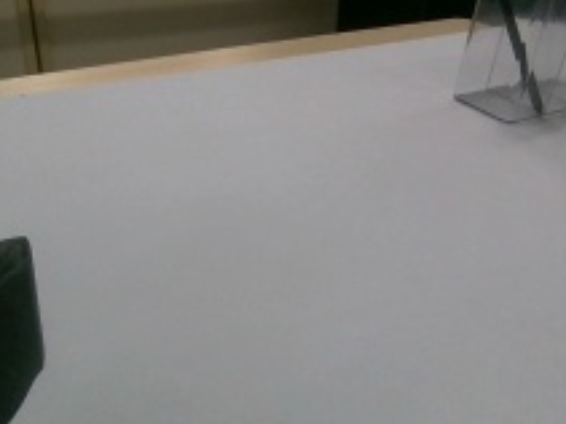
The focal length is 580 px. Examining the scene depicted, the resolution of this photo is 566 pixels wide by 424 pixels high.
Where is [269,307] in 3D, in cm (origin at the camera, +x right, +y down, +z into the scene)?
(-0.6, 4.1, 25.2)

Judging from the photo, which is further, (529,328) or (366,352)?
(529,328)

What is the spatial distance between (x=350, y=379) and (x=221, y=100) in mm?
270

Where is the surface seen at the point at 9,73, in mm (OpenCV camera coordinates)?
(-682, -344, 1419)

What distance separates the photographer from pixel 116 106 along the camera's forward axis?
0.414 metres

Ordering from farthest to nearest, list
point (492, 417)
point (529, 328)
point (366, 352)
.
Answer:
1. point (529, 328)
2. point (366, 352)
3. point (492, 417)

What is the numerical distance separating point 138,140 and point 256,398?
215mm

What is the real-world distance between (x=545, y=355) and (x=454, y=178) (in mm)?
146

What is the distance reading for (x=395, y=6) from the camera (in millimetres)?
1504

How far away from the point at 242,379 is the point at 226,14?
5.285 ft

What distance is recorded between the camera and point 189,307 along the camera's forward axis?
9.72 inches

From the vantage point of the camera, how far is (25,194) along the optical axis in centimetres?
30.8

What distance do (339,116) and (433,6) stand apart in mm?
1210

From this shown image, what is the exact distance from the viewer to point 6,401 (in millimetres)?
73

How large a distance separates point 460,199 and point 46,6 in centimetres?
134.9

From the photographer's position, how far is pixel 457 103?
0.472m

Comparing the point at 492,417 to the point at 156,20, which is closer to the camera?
the point at 492,417

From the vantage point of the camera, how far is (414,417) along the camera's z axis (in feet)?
0.689

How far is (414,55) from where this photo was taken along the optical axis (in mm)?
570

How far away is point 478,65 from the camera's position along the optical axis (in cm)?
45.2

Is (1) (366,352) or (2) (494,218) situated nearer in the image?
(1) (366,352)

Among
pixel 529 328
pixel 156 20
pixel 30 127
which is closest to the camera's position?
pixel 529 328

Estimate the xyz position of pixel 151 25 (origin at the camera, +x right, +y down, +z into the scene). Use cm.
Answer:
(-36.0, -50.8, 157.8)
